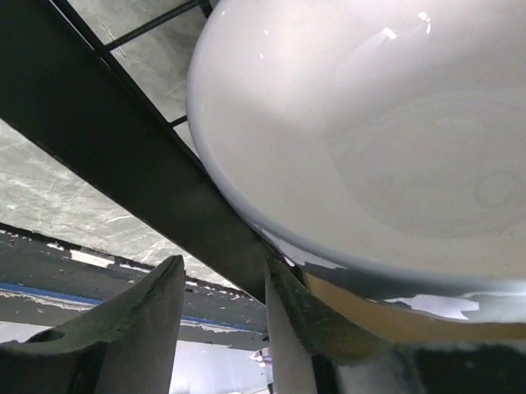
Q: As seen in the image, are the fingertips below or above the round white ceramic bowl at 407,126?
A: below
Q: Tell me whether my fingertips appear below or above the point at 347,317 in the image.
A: above
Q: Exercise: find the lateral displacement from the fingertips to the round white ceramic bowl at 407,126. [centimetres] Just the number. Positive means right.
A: +5.3
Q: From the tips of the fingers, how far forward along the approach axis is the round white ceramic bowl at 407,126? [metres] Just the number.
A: 0.010
